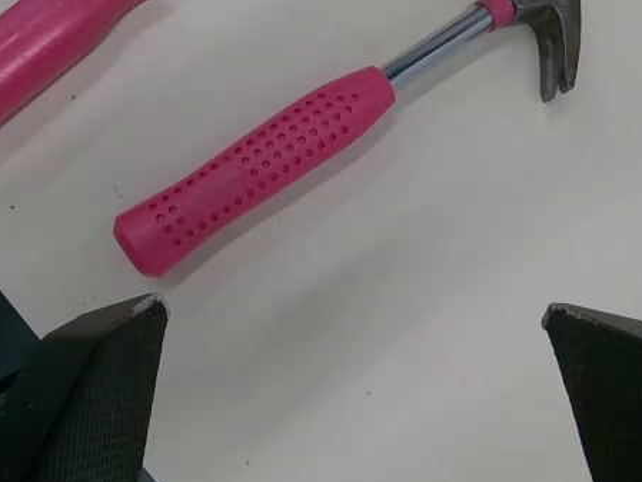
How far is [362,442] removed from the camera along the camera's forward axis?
0.19m

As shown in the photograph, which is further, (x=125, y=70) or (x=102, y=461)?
(x=125, y=70)

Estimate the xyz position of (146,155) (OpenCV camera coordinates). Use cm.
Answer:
(-5.9, -2.8, 18.8)

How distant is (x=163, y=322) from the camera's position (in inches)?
3.91

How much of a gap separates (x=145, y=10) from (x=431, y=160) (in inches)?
4.30

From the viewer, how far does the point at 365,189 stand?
0.641 feet

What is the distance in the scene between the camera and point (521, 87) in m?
0.20

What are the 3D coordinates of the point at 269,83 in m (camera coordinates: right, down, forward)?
(-0.018, -0.054, 0.195)

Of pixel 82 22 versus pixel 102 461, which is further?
pixel 82 22

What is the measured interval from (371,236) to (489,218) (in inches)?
1.72

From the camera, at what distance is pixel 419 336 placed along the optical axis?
19.5cm

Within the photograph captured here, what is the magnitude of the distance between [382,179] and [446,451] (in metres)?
0.10

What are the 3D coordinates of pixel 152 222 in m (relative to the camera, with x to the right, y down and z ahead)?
(-0.053, -0.006, 0.173)

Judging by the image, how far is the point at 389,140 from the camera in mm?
196

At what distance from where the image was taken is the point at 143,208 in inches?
6.91

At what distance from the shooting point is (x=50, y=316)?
7.09 inches

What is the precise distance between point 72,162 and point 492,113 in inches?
5.71

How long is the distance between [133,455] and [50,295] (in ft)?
0.39

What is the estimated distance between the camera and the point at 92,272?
0.18 metres

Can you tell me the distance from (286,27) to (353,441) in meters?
0.14
